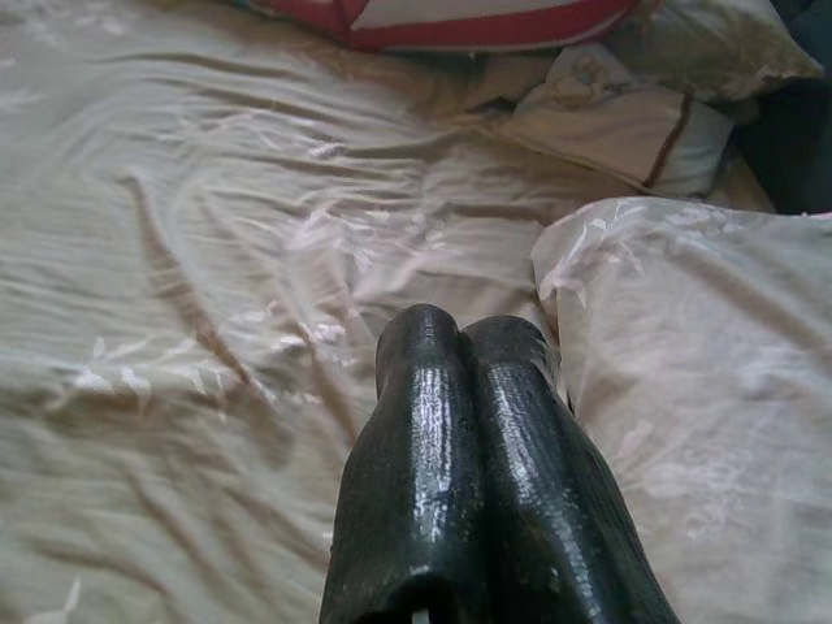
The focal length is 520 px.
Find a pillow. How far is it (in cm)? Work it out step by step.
Pixel: (711, 51)
Opposite edges: (610, 50), (801, 50)
Size in pixels = 801 − 610 = 191 px
Real size ≈ 24.4 cm
Distance = focal length × real size / size in pixels = 520 × 24.4 / 191 = 66.4 cm
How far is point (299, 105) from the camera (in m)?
0.683
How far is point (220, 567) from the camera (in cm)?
32.3
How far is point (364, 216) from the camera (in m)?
0.573
